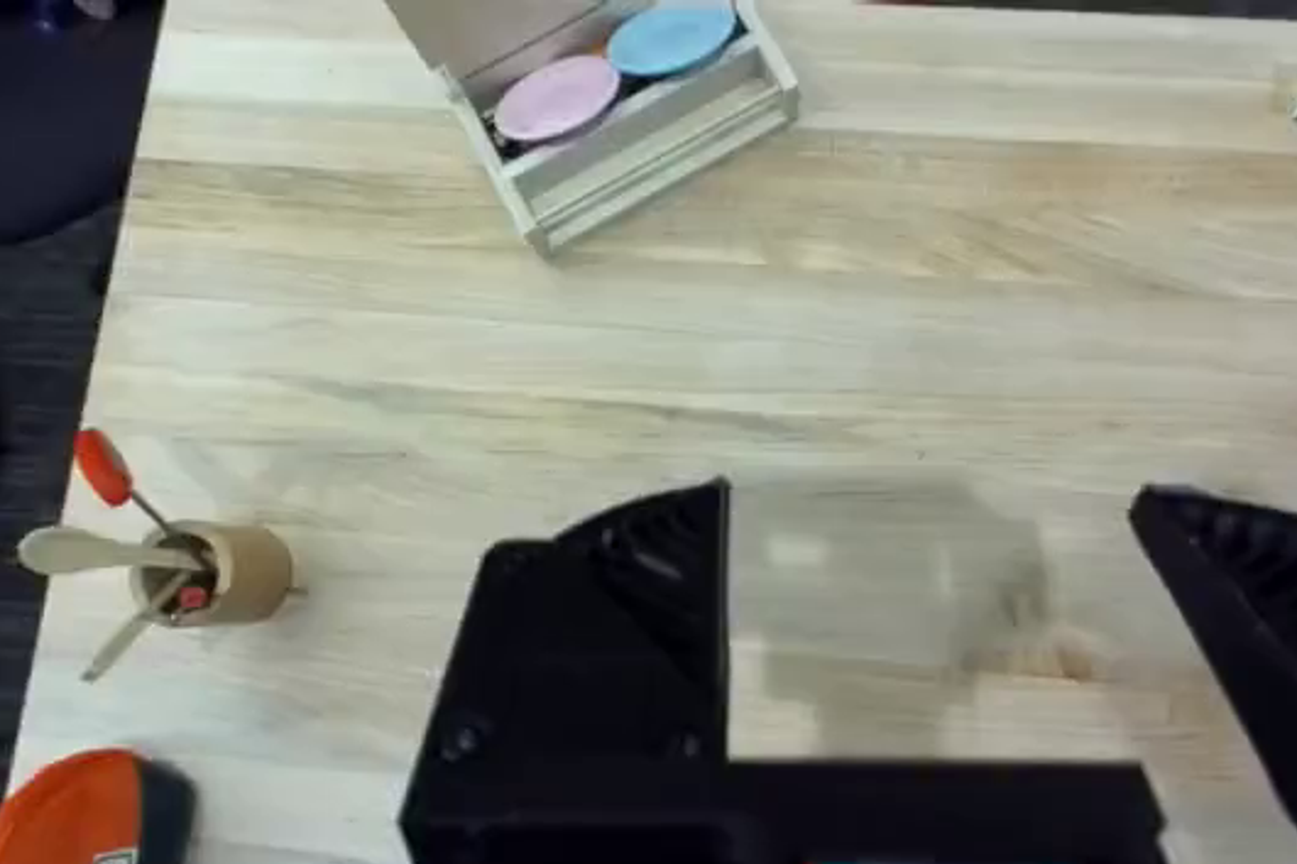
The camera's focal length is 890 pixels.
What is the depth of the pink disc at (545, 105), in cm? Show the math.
Real size ≈ 7.9 cm
Opposite edges: (498, 129), (616, 70)
Apparent size = √((616 - 498)² + (129 - 70)²) = 132 px
Depth = focal length · real size / apparent size = 890 · 7.9 / 132 = 53.3 cm
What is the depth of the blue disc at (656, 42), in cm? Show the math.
Real size ≈ 7.9 cm
Opposite edges: (607, 47), (731, 35)
Apparent size = √((731 - 607)² + (47 - 35)²) = 125 px
Depth = focal length · real size / apparent size = 890 · 7.9 / 125 = 56.2 cm
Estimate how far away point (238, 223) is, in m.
0.585
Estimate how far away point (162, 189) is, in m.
0.594
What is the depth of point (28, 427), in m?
1.526
